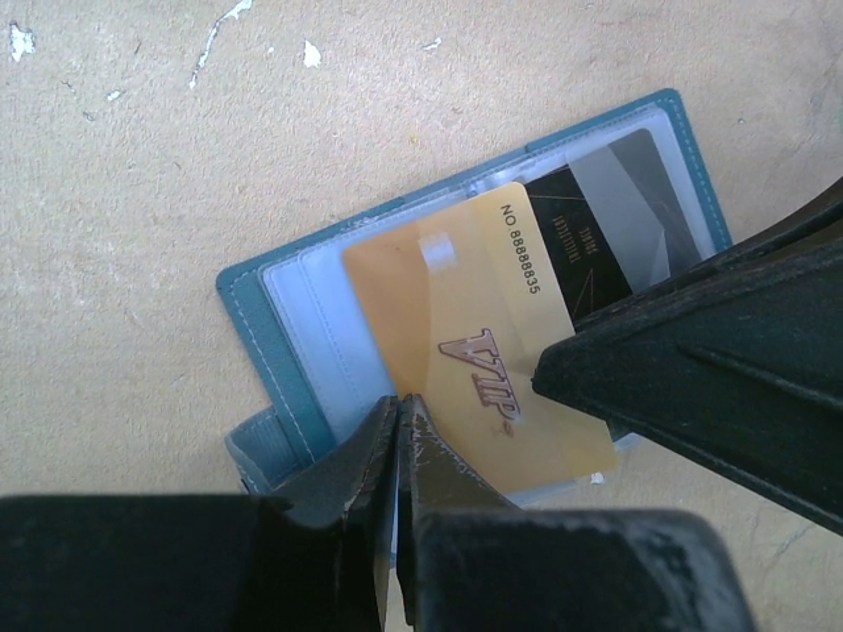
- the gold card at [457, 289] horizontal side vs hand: right
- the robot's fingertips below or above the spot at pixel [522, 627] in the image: above
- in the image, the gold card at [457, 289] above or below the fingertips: above
